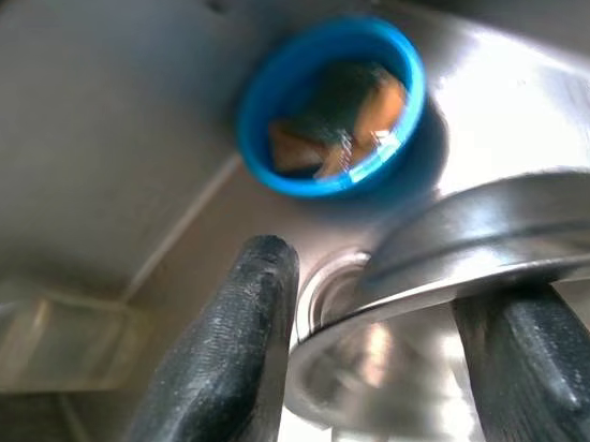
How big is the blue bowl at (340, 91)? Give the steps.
Physical size ~ 15.4 cm
Edges: (284, 193), (381, 21)
Size in the image = sqrt((381 - 284)**2 + (193 - 21)**2) = 197 px
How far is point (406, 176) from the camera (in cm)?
34.5
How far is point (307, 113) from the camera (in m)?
0.379
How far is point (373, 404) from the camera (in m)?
0.168
